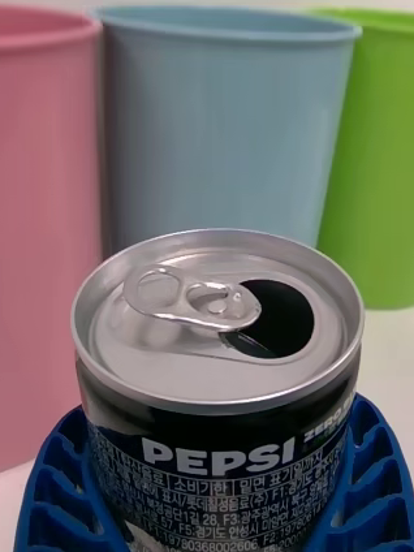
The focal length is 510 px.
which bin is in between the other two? the light blue bin is between the pink one and the green one.
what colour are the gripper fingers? the gripper fingers are blue.
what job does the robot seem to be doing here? probably putting a drink can in a bin
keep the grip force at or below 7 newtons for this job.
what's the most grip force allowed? 7 newtons
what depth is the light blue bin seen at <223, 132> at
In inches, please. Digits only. 10.4
